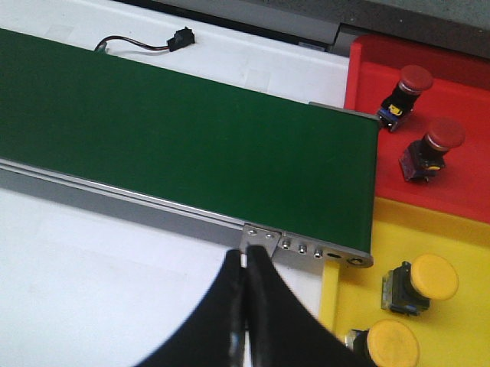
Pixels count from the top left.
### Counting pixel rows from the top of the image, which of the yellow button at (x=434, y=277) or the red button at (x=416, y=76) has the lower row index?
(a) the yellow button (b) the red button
b

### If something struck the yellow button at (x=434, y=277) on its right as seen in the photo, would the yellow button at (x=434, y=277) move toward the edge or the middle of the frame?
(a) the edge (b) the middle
b

